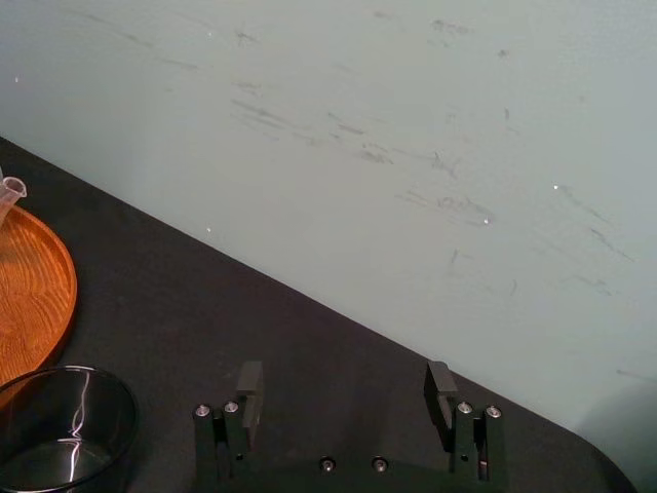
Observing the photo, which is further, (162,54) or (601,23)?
(162,54)

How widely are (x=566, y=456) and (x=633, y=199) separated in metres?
0.23

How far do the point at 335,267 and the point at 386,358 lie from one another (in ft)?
0.35

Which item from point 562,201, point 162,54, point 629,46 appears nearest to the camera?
point 629,46

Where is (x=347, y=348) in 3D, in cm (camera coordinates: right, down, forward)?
(1.6, 9.4, 39.6)

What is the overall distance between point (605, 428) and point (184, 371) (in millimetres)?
391

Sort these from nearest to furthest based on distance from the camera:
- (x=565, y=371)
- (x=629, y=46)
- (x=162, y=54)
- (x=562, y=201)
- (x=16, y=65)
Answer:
(x=629, y=46) → (x=562, y=201) → (x=565, y=371) → (x=162, y=54) → (x=16, y=65)

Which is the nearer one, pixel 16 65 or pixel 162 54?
pixel 162 54

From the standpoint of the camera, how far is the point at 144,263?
0.40 meters

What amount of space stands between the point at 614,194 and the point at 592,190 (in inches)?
0.60

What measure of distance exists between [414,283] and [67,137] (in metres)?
0.45

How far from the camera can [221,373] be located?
0.31 metres

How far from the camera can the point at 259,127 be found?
1.327ft

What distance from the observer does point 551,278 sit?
0.35m

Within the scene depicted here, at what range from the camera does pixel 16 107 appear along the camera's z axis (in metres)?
0.50

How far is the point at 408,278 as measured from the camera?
15.80 inches

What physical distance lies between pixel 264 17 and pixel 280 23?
17mm

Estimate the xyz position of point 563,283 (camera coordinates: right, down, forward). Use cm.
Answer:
(20.3, 2.7, 35.0)

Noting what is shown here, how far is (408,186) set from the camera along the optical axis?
0.37 metres

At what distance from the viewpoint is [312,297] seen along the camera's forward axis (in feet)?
1.49

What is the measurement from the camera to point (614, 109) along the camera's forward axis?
0.29 meters

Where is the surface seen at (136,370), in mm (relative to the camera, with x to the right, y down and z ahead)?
(-140, 85, 289)

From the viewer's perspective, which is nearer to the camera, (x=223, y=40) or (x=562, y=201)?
(x=562, y=201)
